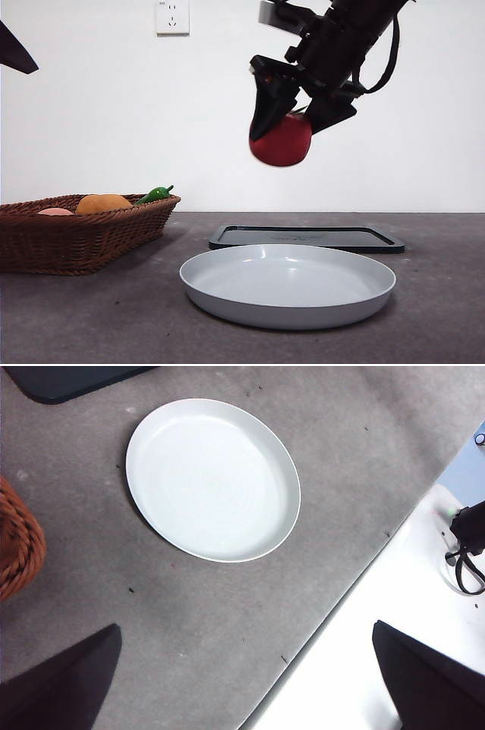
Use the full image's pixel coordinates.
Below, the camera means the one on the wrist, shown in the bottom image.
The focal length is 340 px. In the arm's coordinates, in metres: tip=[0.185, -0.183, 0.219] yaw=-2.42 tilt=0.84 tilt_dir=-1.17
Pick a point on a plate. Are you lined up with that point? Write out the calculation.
Plate: at (284, 491)
Spot straight below the gripper: (173, 675)
Error right in the image ≈ 0.108 m
Error up in the image ≈ 0.201 m
Image right, in the arm's axes = (cos(yaw), sin(yaw)) = (cos(-2.42), sin(-2.42)) = (-0.751, -0.661)
Image up, in the arm's axes = (-sin(yaw), cos(yaw)) = (0.661, -0.751)
Move = error right · image right + error up · image up = 0.108 · (-0.751, -0.661) + 0.201 · (0.661, -0.751) = (0.052, -0.222) m
Goal = tip + move = (0.185, -0.183) + (0.052, -0.222) = (0.237, -0.405) m
Distance to move = √(0.052² + (-0.222)²) = 0.228 m
Lined up (within 0.02 m)? 0.228 ≥ 0.02, so no
